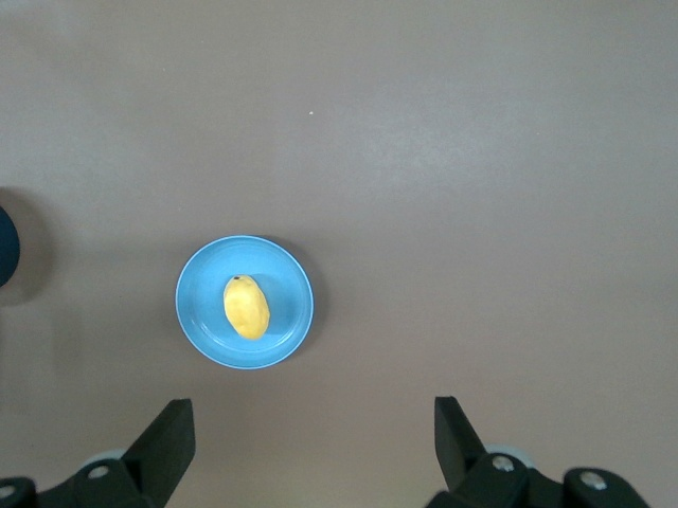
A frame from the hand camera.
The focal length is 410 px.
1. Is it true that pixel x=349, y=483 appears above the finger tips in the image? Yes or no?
No.
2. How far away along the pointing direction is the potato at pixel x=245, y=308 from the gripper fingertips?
Estimated 14.5in.
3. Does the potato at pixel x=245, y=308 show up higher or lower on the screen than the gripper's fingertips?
The potato at pixel x=245, y=308 is higher in the picture.
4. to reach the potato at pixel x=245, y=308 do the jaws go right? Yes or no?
no
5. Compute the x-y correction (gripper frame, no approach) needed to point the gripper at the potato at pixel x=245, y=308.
Move 4.4in left and 2.0in down.
